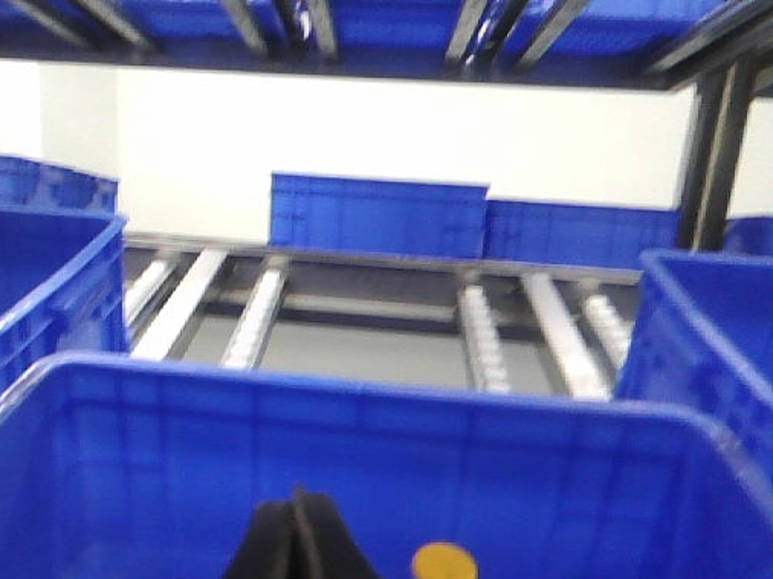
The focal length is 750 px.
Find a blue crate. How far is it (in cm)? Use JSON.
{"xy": [320, 213], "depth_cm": 153.0}
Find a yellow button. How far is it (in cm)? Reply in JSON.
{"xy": [445, 569], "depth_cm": 45.4}
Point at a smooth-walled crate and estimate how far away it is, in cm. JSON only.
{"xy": [11, 281], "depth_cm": 84.8}
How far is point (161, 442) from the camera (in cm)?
52.1
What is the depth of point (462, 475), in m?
0.498
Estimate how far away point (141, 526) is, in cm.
55.6
